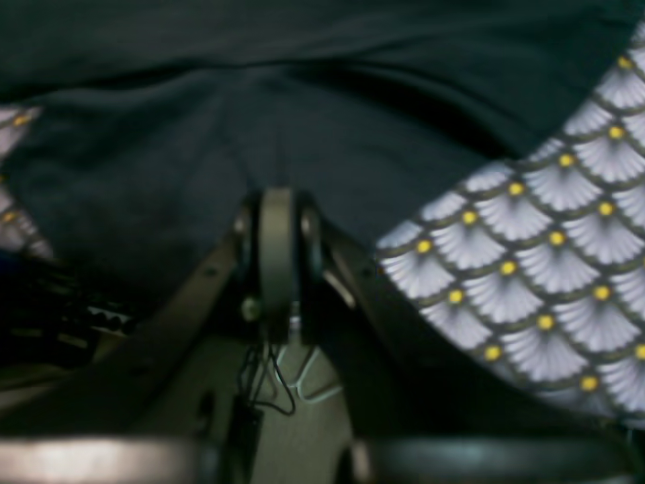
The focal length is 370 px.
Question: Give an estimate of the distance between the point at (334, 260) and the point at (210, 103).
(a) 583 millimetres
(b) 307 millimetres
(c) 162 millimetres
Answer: (c) 162 millimetres

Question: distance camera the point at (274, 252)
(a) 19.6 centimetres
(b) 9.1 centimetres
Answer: (b) 9.1 centimetres

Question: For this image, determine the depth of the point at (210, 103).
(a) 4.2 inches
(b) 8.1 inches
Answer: (b) 8.1 inches

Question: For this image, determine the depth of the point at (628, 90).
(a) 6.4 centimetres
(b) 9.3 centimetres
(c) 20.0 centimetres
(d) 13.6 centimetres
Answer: (c) 20.0 centimetres

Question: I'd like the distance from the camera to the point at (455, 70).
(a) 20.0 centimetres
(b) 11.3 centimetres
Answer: (a) 20.0 centimetres

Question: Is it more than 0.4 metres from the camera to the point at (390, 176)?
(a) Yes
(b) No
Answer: (b) No

